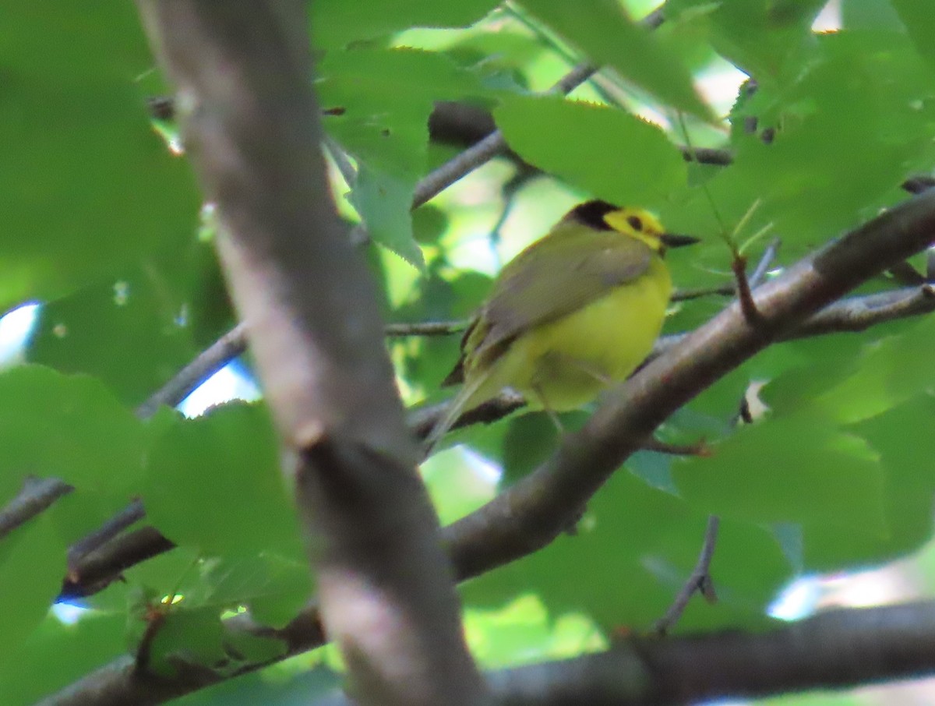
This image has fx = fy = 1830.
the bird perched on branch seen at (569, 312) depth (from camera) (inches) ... 27.1
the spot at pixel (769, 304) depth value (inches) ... 16.9
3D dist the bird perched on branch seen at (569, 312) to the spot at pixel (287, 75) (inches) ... 14.9
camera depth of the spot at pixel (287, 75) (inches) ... 12.5
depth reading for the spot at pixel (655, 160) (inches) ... 16.3
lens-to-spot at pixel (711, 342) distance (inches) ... 17.0
